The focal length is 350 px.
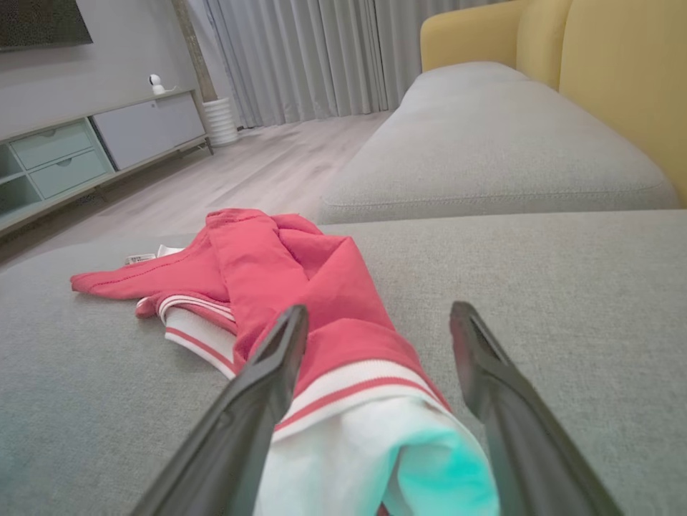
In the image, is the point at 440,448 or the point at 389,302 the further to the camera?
the point at 389,302

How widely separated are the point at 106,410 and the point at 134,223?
1852mm

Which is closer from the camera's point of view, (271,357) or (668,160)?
(271,357)

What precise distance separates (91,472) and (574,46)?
1450 mm

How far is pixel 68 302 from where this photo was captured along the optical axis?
0.353 meters

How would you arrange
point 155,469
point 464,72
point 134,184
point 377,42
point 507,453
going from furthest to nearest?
point 377,42
point 134,184
point 464,72
point 155,469
point 507,453

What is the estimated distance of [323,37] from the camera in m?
3.365

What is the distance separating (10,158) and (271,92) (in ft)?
8.158

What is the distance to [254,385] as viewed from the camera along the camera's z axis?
0.253 ft

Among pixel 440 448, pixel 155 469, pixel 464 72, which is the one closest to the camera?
pixel 440 448

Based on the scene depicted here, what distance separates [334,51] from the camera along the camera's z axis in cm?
338.3

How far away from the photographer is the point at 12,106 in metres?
1.990

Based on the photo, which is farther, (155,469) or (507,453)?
(155,469)

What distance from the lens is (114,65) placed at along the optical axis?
257.9 centimetres

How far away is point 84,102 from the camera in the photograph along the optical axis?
7.763ft

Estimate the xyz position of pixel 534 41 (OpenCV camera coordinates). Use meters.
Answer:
(0.855, -0.970, 1.563)

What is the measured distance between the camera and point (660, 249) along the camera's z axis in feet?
0.812

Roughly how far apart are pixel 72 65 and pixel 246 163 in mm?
1141

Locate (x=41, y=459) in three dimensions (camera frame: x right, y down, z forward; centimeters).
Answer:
(-16.8, 11.1, 19.4)

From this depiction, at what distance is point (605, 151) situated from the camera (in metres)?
0.521

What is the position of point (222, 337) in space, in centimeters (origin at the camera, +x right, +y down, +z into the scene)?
(-7.8, 5.2, 23.1)

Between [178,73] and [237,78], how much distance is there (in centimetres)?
77.9

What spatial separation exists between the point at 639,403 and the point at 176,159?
3467 mm
